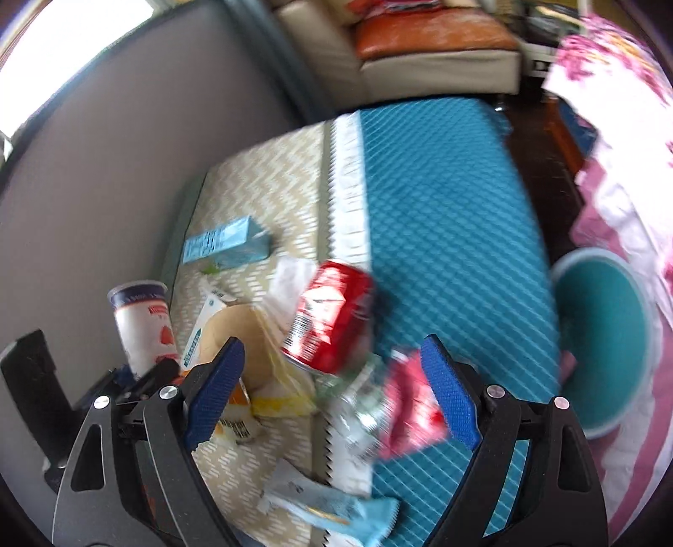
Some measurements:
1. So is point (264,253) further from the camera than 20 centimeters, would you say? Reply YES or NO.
YES
